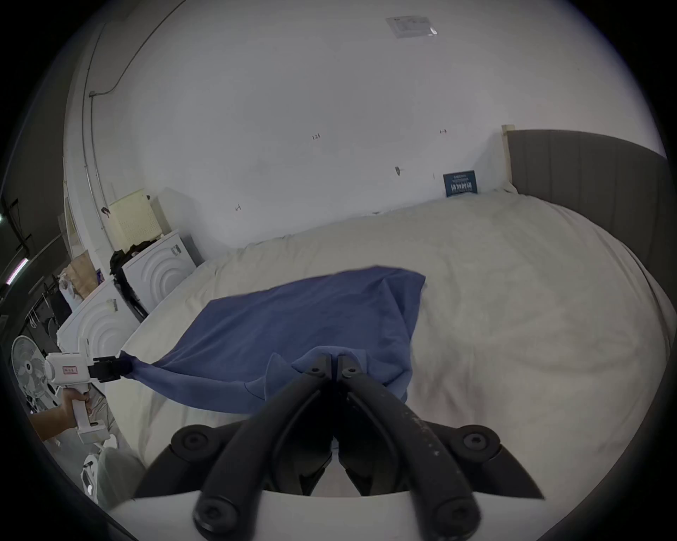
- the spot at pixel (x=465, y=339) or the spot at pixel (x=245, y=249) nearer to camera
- The spot at pixel (x=465, y=339).
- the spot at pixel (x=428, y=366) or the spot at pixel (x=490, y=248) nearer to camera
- The spot at pixel (x=428, y=366).
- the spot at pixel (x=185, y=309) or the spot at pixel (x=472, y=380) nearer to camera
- The spot at pixel (x=472, y=380).
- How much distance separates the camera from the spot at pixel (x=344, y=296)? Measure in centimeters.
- 42.6cm.
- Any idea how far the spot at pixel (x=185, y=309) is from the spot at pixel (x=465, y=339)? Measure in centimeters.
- 91.2cm.
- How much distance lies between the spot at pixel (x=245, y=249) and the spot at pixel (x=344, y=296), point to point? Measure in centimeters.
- 91.0cm.
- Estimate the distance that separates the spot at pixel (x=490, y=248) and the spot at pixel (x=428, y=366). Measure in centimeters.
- 34.2cm.
